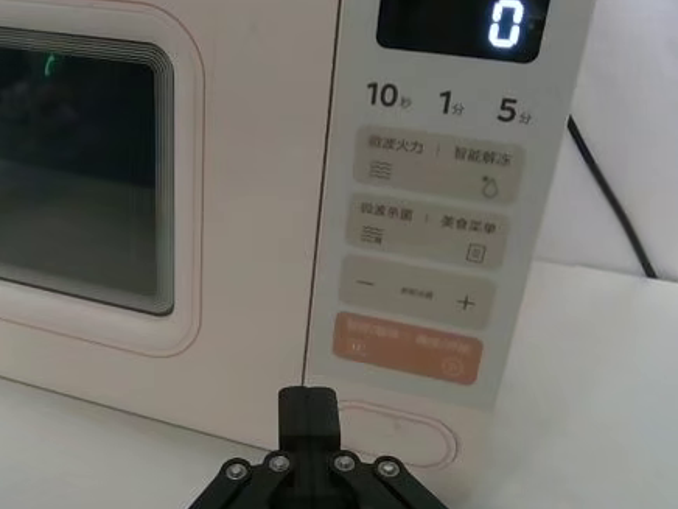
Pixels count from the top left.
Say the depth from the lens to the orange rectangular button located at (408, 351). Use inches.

Depth: 9.8 inches.

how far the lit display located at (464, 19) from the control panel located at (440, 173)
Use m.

Roughly 0.054 meters.

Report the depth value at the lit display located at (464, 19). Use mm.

The depth is 199 millimeters.

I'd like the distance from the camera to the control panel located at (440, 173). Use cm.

That's 21.9 centimeters.

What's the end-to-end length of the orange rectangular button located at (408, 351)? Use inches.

It comes to about 2.3 inches.

